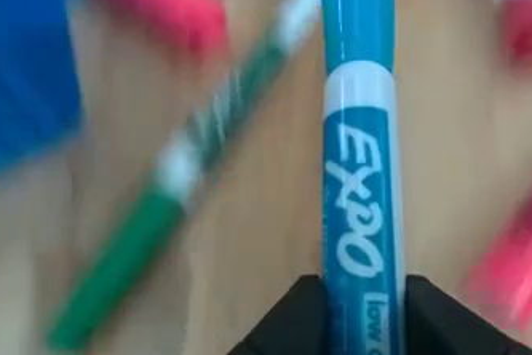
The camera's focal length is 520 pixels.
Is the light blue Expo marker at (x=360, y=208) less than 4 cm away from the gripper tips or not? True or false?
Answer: true
